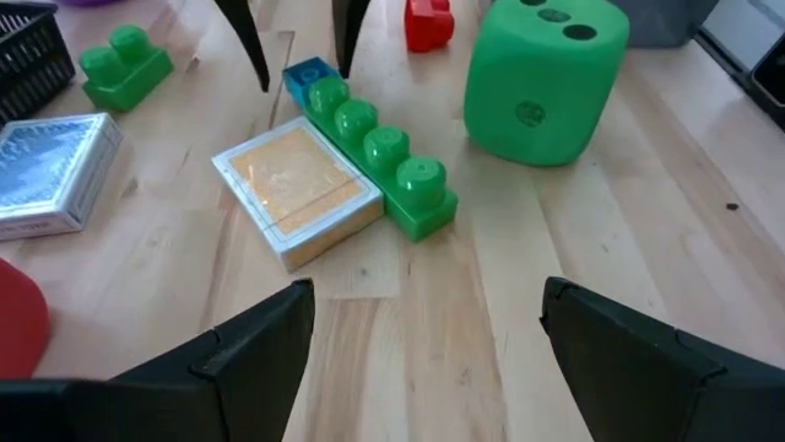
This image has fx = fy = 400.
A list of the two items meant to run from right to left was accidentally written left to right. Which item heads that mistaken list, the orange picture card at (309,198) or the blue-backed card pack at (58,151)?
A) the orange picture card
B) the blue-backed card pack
B
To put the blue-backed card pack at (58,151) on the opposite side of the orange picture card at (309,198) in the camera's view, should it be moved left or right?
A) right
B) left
A
